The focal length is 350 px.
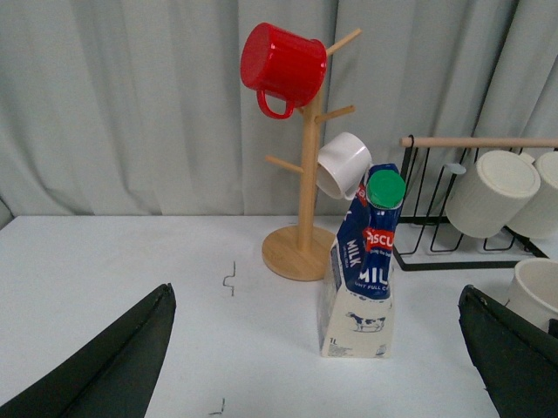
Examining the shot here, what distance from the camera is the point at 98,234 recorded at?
57.0 cm

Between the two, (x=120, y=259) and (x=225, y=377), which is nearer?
(x=225, y=377)

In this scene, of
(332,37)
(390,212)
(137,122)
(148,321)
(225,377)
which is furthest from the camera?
(137,122)

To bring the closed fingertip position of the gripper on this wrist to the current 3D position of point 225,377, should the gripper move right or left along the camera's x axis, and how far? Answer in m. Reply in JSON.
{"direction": "left", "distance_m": 0.063}

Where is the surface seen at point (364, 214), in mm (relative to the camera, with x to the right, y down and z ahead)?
(74, 0, 302)

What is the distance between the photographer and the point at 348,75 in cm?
46.6

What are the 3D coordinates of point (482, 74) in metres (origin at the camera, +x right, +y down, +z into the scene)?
(0.289, -0.199, 0.489)

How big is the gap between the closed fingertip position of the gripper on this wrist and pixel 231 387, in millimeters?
290

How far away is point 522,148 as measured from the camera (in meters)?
0.506

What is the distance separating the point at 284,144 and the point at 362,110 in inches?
4.81

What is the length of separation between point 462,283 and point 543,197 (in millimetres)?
149

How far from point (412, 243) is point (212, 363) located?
0.363m

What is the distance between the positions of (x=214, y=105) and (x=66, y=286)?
317 millimetres

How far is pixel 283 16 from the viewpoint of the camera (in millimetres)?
426

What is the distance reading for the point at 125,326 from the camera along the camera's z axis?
0.259 feet

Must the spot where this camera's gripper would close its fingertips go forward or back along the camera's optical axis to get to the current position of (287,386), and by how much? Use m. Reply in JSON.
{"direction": "forward", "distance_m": 0.244}

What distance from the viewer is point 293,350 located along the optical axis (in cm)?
38.3

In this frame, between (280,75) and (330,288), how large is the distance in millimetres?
224

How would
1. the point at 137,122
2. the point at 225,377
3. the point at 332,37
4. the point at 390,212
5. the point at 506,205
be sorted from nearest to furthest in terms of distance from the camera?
the point at 390,212
the point at 225,377
the point at 506,205
the point at 332,37
the point at 137,122

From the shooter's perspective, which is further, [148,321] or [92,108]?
[92,108]

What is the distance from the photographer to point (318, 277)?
0.474 m

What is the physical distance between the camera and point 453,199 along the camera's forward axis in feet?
1.566

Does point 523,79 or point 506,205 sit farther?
point 523,79

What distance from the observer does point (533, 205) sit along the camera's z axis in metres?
0.444

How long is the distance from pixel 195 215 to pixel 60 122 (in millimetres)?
247

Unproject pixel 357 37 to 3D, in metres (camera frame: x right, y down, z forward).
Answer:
(0.100, -0.224, 0.438)

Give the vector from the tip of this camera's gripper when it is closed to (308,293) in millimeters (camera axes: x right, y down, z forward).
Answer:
(30, 83, 360)
